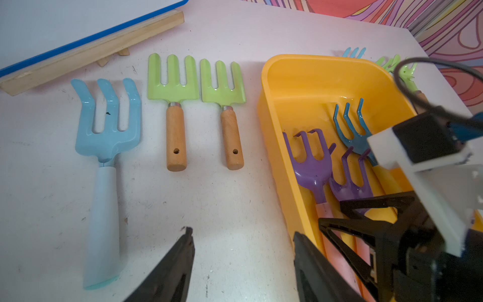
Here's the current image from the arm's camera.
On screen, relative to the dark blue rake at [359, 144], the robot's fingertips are lower.
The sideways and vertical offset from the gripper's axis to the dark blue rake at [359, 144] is 20.3 centimetres to the right and 3.7 centimetres down.
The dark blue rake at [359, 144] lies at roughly 29.0 centimetres from the camera.
